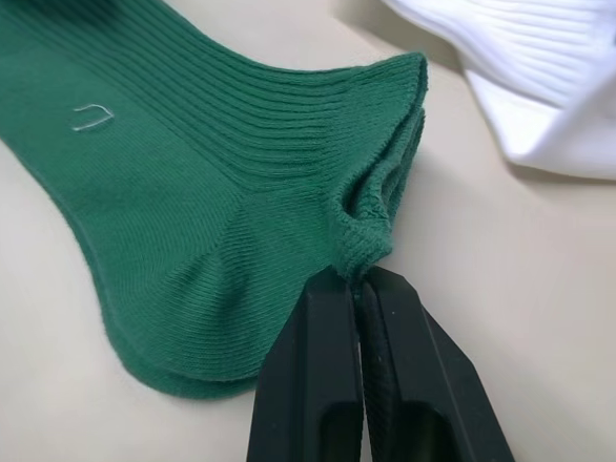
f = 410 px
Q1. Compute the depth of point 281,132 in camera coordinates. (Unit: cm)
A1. Around 13.0 cm

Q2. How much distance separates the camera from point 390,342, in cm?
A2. Around 6.5 cm

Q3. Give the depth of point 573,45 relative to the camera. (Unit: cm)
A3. Around 13.3 cm

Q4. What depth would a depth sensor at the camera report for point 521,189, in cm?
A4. Around 12.9 cm

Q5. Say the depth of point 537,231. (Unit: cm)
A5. Around 12.3 cm

